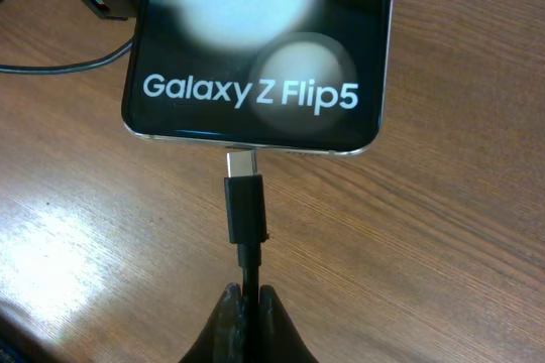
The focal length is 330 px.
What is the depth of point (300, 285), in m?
0.31
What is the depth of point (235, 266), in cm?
33.2
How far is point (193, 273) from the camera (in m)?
0.34
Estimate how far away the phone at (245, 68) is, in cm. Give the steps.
Real size ≈ 6.8 cm
Opposite edges: (131, 59), (384, 79)
Size in the image = √((384 - 131)² + (79 - 59)²) = 254 px
Distance from the camera = focal length × real size / size in the image = 330 × 6.8 / 254 = 8.8 cm
